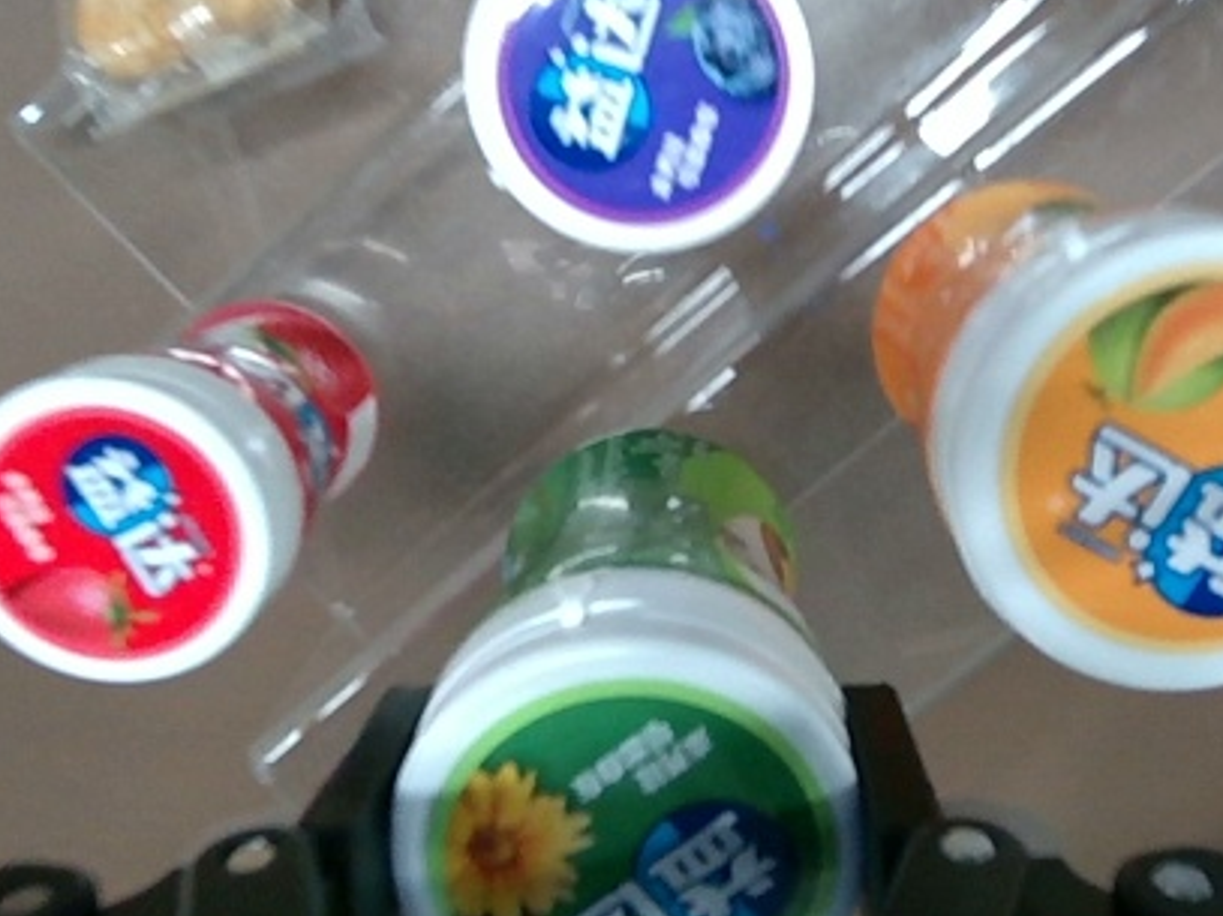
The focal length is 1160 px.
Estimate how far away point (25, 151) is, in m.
0.350
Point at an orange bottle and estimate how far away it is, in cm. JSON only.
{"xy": [1176, 445], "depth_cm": 12.7}
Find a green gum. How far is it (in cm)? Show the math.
Position in the image: (629, 818)
Opposite edges: (413, 740), (848, 740)
Apparent size = 848 - 413 = 435 px
Real size ~ 4.8 cm
Depth = focal length * real size / apparent size = 1160 * 4.8 / 435 = 12.8 cm
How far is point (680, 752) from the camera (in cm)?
12.6
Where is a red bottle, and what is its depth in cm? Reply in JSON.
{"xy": [136, 500], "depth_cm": 19.2}
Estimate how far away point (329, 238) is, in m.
0.354
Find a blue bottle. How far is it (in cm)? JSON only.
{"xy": [641, 73], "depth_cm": 18.0}
